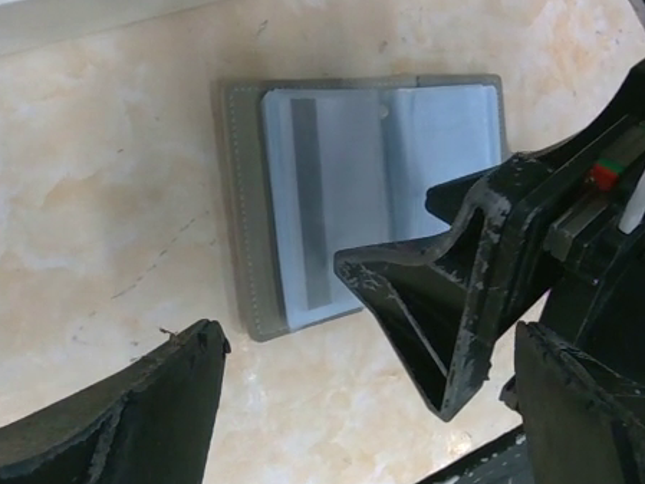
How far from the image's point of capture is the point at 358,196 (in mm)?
274

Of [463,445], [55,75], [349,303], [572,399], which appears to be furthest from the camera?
[463,445]

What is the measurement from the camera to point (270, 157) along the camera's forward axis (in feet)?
0.803

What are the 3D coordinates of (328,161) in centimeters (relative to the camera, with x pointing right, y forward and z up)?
(0.3, 26.2, 3.4)

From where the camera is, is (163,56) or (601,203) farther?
(163,56)

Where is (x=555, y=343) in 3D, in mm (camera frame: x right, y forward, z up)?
(48, 123, -21)

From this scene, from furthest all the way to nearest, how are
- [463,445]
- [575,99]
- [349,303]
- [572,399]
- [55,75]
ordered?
[575,99], [463,445], [349,303], [55,75], [572,399]

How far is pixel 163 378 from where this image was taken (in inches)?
4.27

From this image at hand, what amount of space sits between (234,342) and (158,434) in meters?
0.156

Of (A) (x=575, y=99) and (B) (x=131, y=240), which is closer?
(B) (x=131, y=240)

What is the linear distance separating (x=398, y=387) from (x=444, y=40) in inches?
6.84

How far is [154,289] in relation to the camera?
24.1 cm

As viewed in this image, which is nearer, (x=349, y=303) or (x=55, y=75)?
(x=55, y=75)

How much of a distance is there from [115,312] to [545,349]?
0.165 m

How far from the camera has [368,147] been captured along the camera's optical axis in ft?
0.908

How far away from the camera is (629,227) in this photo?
0.505ft

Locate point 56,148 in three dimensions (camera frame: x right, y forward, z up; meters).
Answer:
(-0.090, 0.219, 0.032)

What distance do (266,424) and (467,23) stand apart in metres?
0.218

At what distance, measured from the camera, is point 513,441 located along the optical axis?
357mm

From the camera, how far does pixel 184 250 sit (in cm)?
24.6

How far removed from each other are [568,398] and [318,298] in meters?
0.164

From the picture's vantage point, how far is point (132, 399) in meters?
0.097

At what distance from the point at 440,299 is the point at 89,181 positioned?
5.09 inches
